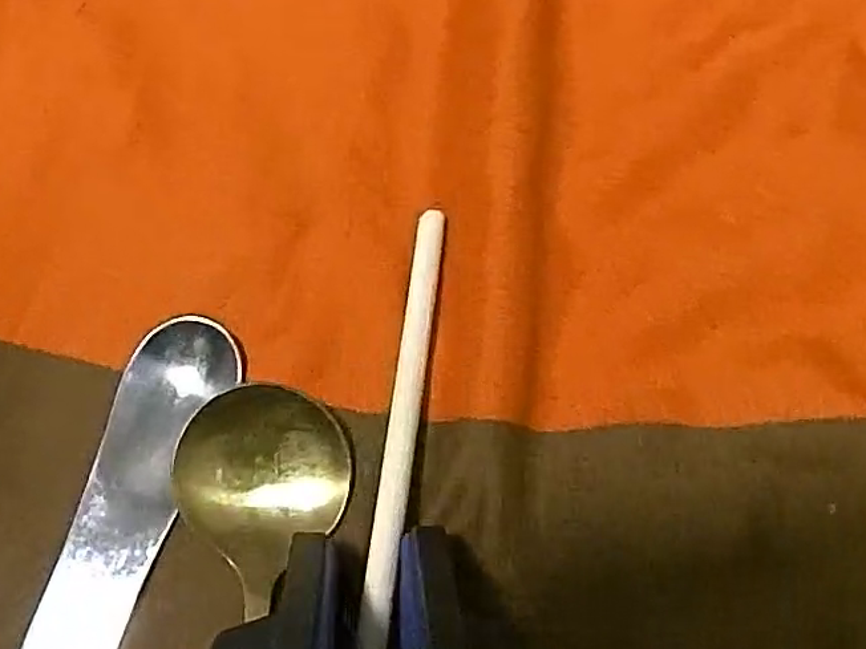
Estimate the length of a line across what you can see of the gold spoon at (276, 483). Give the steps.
Real span ≈ 2.9 cm
Endpoints: (199, 531), (347, 440)
Apparent span = √((347 - 199)² + (531 - 440)²) = 174 px
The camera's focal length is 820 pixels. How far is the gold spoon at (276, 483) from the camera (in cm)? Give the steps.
Distance from the camera = focal length × real span / apparent span = 820 × 2.9 / 174 = 13.7 cm
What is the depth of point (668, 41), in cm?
15.0
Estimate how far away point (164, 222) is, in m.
0.16
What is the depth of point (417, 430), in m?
0.13
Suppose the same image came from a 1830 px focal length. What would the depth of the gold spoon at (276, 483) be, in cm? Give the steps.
Distance from the camera = focal length × real span / apparent span = 1830 × 2.9 / 174 = 30.5 cm
